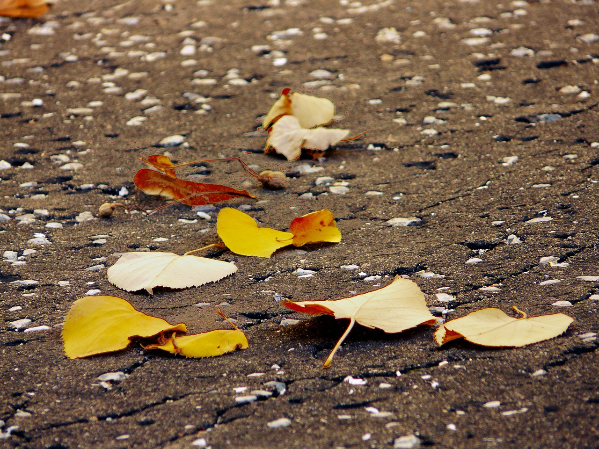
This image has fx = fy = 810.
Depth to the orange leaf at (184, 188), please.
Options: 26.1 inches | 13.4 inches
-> 13.4 inches
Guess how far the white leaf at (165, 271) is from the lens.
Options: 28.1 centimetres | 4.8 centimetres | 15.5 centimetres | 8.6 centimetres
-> 28.1 centimetres
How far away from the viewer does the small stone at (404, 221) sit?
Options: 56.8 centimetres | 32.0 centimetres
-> 32.0 centimetres
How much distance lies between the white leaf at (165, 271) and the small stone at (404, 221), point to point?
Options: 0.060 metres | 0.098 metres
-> 0.098 metres
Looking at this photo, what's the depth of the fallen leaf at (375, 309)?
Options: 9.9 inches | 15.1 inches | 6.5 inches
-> 9.9 inches
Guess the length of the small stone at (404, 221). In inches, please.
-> 0.5 inches.
